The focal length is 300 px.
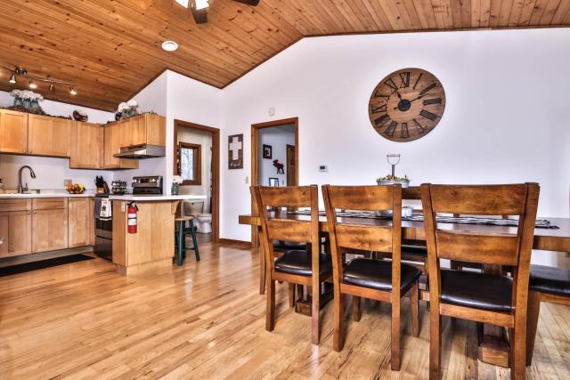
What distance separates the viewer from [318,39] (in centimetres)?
421

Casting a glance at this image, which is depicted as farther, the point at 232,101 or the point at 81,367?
the point at 232,101

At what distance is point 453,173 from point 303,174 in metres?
1.93

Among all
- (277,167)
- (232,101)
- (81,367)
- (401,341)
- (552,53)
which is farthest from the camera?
(277,167)

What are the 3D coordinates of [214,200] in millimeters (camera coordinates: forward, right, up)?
(5262, -1256, -190)

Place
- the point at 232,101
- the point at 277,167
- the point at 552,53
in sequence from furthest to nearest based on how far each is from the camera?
the point at 277,167 > the point at 232,101 > the point at 552,53

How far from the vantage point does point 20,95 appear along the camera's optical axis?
4.08m

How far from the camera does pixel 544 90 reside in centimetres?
297

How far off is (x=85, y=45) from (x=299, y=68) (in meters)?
2.80

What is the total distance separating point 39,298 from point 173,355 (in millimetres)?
1774

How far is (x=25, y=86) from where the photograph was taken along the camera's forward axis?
4.21 metres

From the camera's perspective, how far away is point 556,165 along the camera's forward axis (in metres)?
2.92

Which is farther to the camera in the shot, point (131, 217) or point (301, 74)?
point (301, 74)

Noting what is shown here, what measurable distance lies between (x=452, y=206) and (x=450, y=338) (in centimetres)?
114

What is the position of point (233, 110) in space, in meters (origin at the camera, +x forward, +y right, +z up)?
(5.15, -0.89, 1.38)

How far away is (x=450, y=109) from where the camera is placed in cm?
333

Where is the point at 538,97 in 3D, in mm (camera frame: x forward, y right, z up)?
(2988, 2552, 933)

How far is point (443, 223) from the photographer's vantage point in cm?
173

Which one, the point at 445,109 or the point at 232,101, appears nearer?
the point at 445,109

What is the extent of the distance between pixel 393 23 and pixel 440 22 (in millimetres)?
500

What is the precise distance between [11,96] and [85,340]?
422cm

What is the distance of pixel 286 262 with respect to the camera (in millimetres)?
1972

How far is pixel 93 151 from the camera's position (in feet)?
15.8
